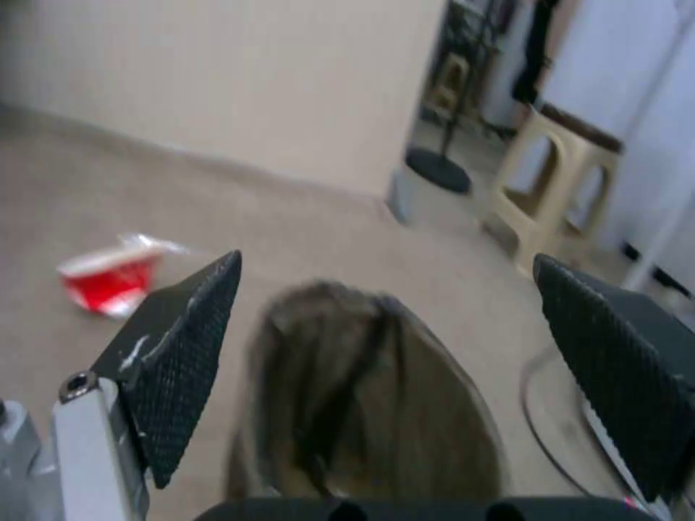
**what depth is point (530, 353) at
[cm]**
roughly 97.9 cm

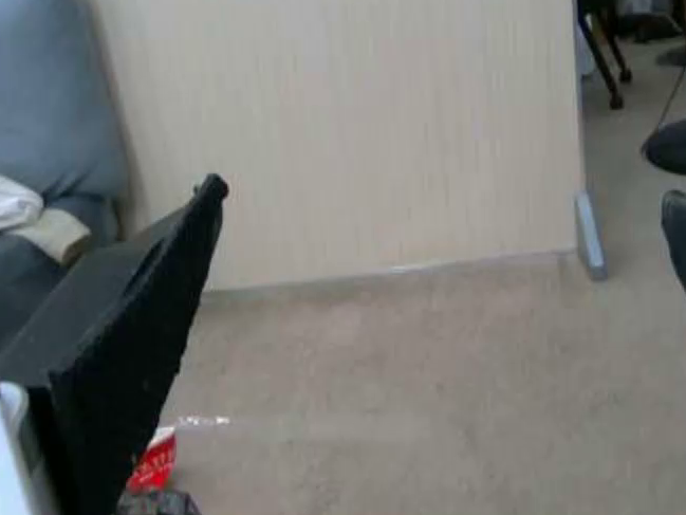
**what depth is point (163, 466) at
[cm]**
roughly 87.6 cm

